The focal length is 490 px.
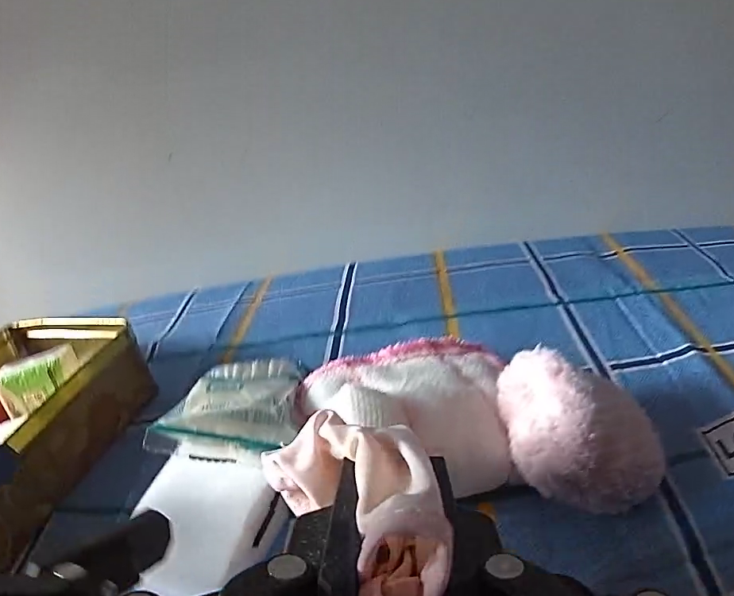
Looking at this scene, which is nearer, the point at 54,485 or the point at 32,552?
the point at 32,552

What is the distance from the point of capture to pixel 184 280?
464 millimetres

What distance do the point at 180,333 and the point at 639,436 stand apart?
344mm

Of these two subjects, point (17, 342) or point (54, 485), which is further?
point (17, 342)

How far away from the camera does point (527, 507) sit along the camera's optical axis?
0.578 feet

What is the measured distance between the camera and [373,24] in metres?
0.356

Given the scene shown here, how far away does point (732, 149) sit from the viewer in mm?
369

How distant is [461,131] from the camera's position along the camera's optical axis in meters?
0.392

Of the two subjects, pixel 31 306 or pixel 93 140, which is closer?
pixel 93 140

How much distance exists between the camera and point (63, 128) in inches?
15.70

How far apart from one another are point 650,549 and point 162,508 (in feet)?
0.645

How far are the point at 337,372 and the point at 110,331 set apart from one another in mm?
179

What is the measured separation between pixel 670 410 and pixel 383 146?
0.302 metres

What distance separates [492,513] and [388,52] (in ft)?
1.139

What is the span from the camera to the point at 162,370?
0.334 metres

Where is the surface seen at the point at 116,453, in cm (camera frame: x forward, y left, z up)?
(25.6, 15.3, -9.0)

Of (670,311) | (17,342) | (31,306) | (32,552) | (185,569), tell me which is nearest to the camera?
(185,569)

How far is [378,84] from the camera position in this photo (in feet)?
1.244

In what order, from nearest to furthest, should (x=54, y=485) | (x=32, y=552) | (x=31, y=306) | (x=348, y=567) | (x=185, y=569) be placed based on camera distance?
(x=348, y=567)
(x=185, y=569)
(x=32, y=552)
(x=54, y=485)
(x=31, y=306)

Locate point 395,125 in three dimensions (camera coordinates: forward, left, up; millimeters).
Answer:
(393, -23, 146)

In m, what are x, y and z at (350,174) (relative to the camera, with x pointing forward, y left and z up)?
(0.414, 0.014, 0.107)

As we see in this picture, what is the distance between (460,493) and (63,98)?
0.484 m

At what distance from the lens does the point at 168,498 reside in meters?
0.182
